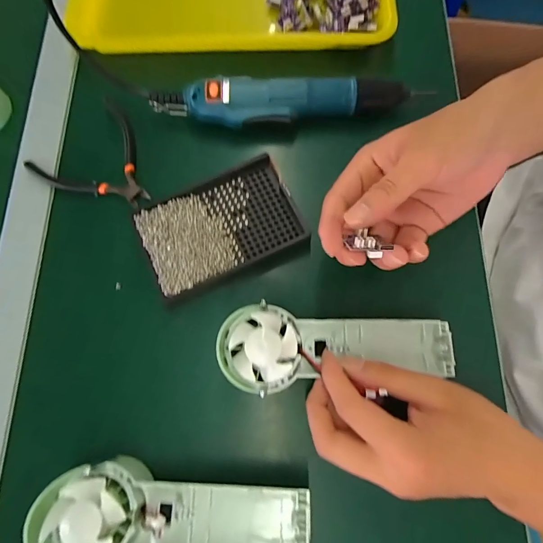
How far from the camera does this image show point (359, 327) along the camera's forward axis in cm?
26.8

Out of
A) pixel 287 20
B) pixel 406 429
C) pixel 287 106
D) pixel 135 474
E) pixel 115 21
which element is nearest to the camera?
pixel 406 429

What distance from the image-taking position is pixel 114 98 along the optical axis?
33.3 cm

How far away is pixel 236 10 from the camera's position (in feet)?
1.562

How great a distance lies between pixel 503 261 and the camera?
1.245 feet

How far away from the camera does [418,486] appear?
216mm

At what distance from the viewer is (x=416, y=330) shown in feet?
0.874

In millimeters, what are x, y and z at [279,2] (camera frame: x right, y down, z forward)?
(9, -288, 370)

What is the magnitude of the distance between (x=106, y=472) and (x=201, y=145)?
29.3 cm

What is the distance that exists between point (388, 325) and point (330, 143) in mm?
204

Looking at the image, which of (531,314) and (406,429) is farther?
(531,314)

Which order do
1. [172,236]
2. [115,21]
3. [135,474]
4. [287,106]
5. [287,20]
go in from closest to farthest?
1. [135,474]
2. [172,236]
3. [287,106]
4. [287,20]
5. [115,21]

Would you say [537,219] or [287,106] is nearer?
[287,106]

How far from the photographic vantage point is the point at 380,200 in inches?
8.45

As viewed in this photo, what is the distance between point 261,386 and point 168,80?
0.305 m

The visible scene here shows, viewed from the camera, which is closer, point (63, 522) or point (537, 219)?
point (63, 522)

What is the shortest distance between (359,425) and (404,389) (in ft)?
0.134

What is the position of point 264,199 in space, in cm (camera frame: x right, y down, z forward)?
(-0.6, -6.5, 31.2)

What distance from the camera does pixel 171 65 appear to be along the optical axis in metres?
0.363

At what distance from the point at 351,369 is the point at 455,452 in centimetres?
7.6

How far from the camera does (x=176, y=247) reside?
0.952ft

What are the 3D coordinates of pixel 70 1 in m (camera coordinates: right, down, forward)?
(-0.262, -0.351, 0.450)

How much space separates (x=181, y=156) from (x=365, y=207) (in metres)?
0.220
